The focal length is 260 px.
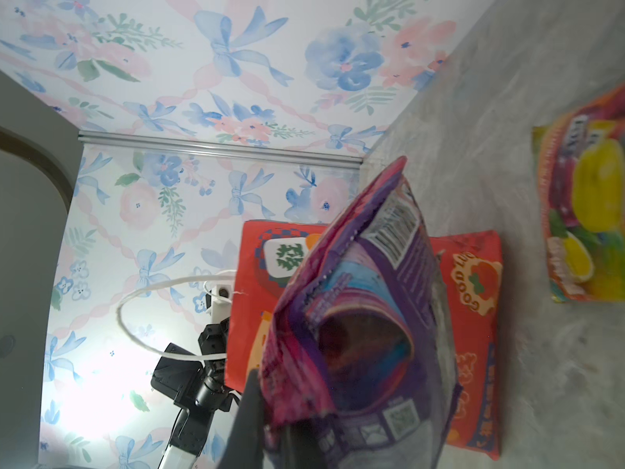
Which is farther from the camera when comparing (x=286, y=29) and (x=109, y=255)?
(x=109, y=255)

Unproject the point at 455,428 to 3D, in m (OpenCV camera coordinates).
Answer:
(0.124, 0.163, 0.259)

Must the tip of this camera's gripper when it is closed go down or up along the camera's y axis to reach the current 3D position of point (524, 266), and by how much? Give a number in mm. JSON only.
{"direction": "up", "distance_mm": 23}

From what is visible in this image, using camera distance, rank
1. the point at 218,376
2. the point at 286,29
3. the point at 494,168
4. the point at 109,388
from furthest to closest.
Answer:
the point at 109,388, the point at 286,29, the point at 218,376, the point at 494,168

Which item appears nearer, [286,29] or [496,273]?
[496,273]

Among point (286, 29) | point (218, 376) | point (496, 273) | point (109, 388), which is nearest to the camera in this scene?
point (496, 273)

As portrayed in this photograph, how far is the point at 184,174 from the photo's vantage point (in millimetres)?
836

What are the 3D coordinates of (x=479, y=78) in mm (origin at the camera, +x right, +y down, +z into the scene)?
(200, -180, 362)

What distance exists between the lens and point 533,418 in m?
0.25

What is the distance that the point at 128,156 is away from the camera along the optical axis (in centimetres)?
81.6

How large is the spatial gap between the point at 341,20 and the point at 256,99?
268mm

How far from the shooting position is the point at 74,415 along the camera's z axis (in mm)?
716

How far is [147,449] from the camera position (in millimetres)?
749

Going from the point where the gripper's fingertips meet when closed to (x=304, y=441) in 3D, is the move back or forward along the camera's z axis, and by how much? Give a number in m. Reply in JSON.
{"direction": "back", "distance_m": 0.031}

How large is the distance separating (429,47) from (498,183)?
0.853 ft

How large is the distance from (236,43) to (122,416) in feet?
3.31

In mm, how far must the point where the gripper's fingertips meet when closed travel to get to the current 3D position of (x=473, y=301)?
224

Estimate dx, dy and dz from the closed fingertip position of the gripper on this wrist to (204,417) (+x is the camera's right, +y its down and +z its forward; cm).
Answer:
(-16.3, 23.4, 31.8)

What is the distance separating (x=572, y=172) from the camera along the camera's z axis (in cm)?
21.2

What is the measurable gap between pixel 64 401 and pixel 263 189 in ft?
2.95

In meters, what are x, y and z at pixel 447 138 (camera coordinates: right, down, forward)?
(0.188, -0.130, 0.415)

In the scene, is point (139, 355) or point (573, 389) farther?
point (139, 355)

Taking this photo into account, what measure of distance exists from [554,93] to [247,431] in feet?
1.12

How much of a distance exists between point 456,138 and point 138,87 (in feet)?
2.18

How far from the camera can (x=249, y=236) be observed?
22.7cm

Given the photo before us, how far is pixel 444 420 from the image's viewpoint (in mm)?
113

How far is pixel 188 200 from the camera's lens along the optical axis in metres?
0.83
